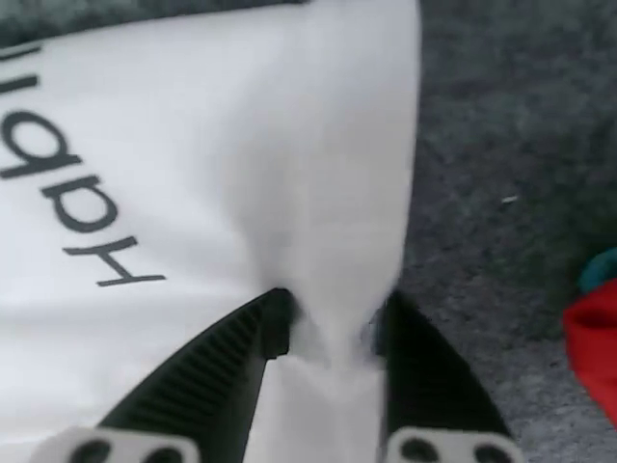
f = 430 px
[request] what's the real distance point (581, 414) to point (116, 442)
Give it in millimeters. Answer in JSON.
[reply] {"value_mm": 155}
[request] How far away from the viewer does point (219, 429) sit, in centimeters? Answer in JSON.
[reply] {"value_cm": 8.3}
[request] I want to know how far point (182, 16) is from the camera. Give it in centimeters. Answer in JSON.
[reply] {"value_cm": 10.0}
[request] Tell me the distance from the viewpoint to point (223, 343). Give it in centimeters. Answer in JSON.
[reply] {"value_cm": 10.5}
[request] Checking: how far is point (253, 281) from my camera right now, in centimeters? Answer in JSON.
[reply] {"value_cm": 13.2}
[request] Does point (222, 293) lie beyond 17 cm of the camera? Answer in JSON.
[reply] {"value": false}
